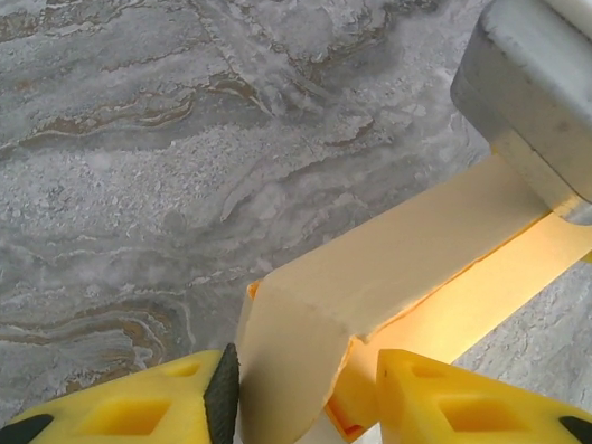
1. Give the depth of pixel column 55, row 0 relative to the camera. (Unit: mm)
291 millimeters
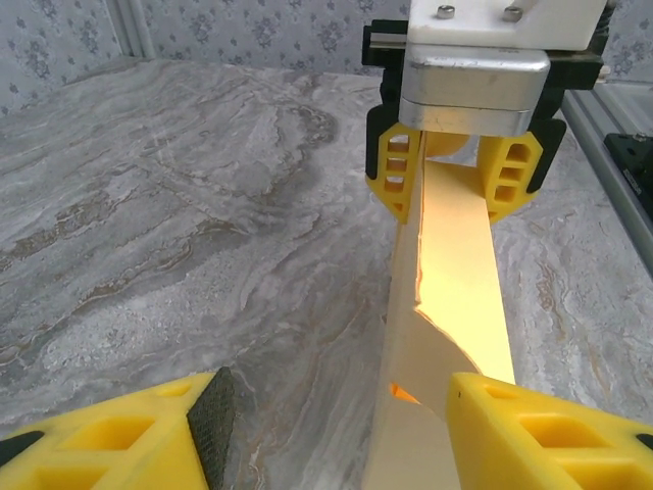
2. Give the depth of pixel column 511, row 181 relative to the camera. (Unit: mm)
197 millimeters
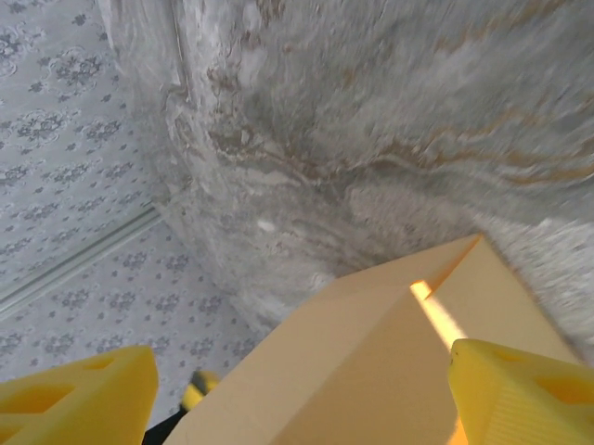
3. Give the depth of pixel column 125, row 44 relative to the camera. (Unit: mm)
338 millimeters
